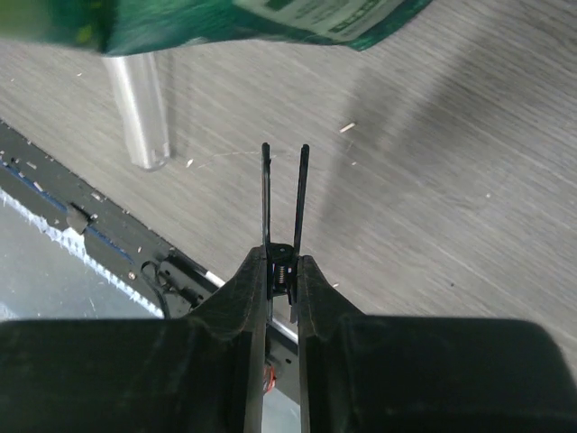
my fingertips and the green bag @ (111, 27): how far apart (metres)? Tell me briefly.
About 0.100 meters straight-line.
